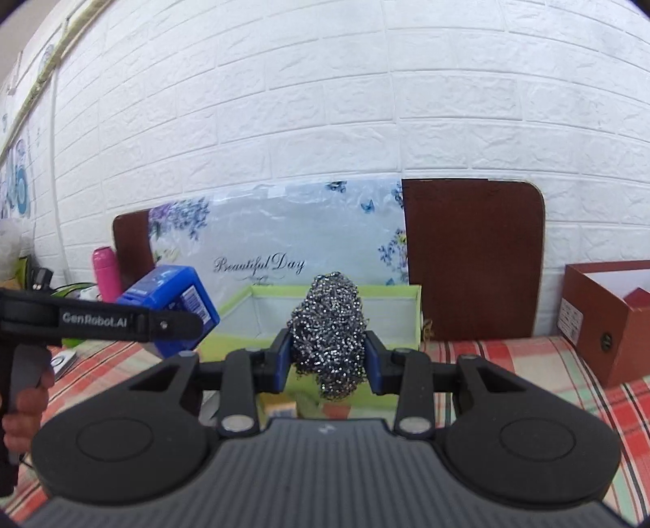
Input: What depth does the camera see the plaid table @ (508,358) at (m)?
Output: It's 0.343 metres away.
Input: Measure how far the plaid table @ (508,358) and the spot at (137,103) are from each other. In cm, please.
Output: Around 83.2 centimetres.
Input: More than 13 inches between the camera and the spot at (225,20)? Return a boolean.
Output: True
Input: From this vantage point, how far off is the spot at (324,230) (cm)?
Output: 44.1 centimetres.
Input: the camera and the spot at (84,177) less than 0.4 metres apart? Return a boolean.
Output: False
